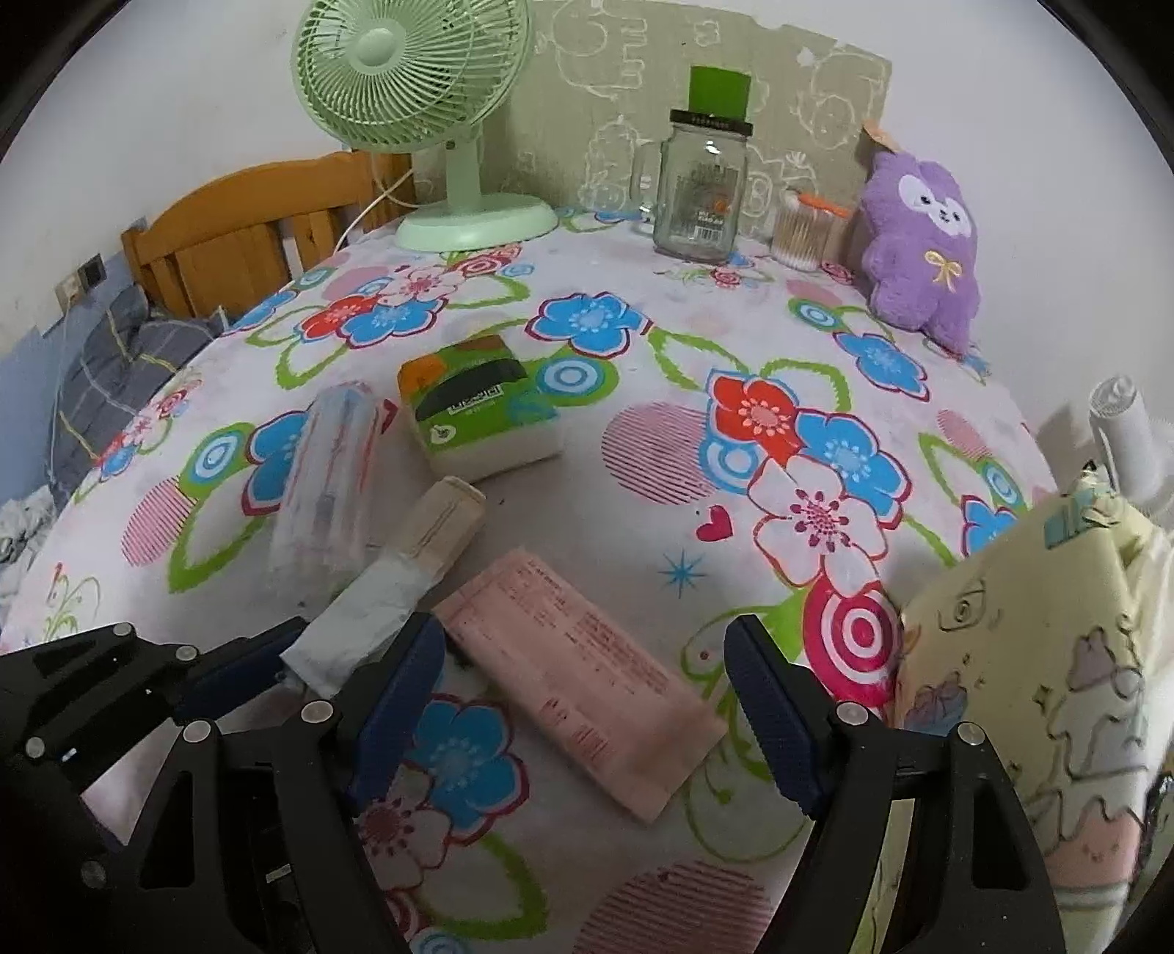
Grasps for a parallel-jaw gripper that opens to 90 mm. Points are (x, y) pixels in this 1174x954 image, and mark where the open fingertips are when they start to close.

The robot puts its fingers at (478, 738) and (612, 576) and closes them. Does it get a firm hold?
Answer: Yes

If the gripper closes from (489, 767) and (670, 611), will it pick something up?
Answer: Yes

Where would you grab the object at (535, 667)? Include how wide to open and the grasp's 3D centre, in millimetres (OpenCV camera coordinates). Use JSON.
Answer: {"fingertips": [[503, 746], [641, 611]], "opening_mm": 62, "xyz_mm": [-2, 53, 131]}

